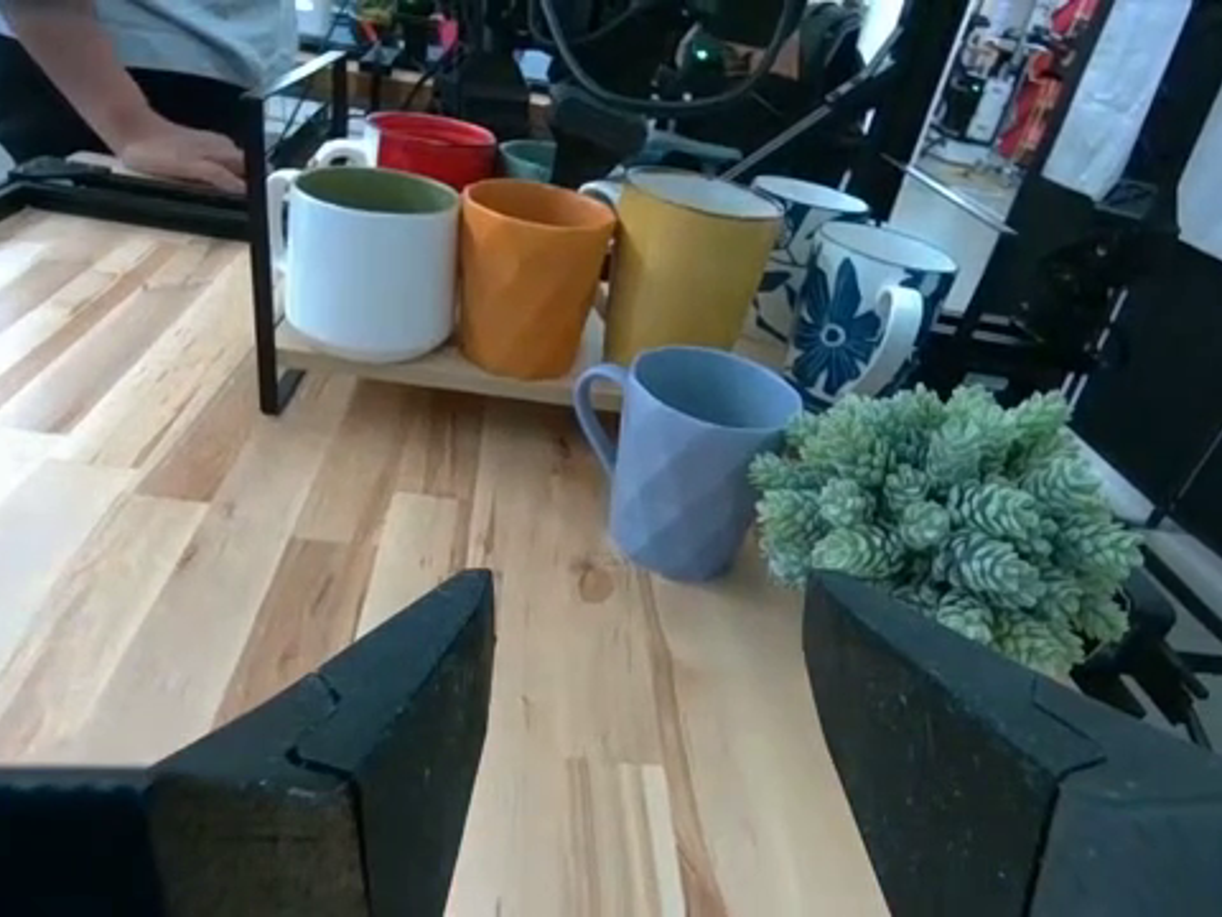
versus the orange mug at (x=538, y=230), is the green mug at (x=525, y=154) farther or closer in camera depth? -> farther
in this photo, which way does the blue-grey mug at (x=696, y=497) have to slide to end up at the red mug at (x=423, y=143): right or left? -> left
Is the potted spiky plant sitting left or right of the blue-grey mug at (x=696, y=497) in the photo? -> right
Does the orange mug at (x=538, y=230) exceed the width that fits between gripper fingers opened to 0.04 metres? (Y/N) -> Y
